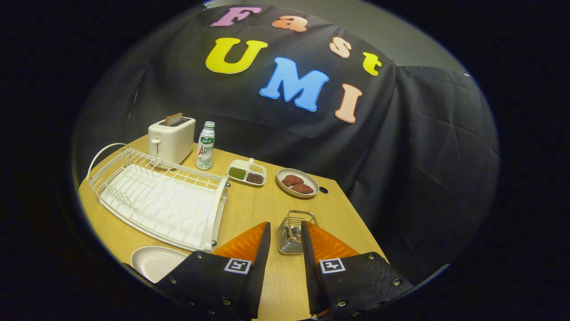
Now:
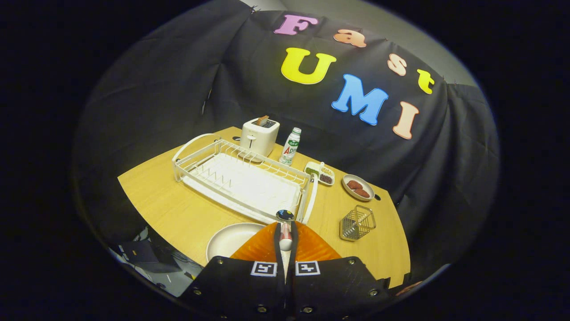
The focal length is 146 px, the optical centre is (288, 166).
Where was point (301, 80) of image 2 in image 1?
[226, 70]
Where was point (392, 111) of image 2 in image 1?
[334, 94]
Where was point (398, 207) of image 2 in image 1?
[351, 196]
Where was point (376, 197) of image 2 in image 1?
[323, 190]
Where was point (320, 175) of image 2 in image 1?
[248, 175]
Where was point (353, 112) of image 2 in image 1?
[287, 98]
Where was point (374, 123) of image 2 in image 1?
[313, 108]
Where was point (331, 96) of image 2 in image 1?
[260, 83]
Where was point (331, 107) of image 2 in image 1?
[260, 95]
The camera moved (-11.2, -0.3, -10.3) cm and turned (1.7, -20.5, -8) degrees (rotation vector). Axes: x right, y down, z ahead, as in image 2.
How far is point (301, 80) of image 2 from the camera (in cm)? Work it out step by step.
Same point in image 1: (226, 70)
Lens distortion: too large to triangulate
Depth by eye ≈ 76.6 cm
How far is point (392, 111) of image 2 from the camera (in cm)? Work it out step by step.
Same point in image 1: (334, 94)
Lens distortion: too large to triangulate
Depth by eye ≈ 71.2 cm
